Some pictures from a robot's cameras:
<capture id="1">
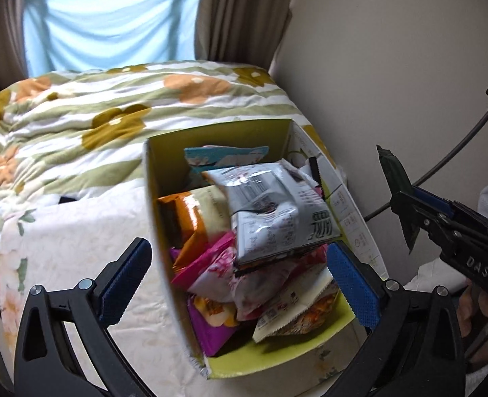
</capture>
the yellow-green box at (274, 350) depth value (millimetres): 175
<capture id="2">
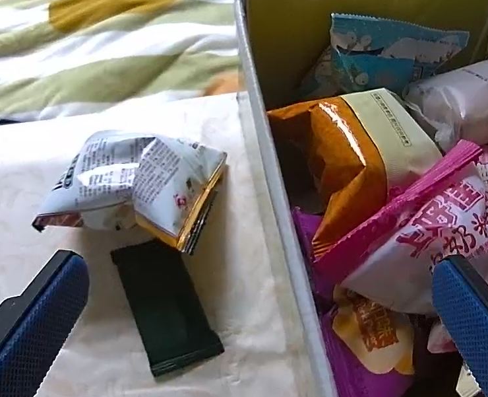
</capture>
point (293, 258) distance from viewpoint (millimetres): 176
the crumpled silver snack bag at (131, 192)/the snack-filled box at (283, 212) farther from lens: crumpled silver snack bag
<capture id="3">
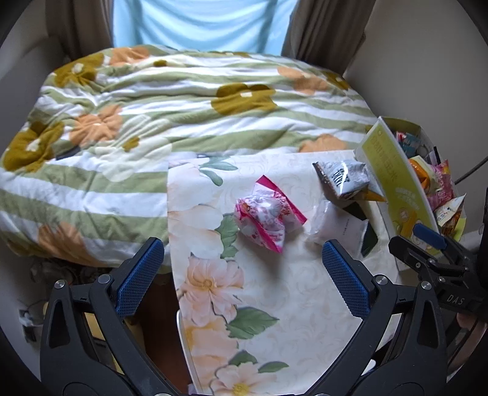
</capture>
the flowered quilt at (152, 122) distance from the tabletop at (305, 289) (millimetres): 636
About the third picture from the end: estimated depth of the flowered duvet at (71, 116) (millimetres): 571
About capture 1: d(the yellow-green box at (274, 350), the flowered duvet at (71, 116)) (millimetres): 949
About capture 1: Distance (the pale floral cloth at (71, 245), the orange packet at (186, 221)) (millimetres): 241
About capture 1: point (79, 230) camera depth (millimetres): 273
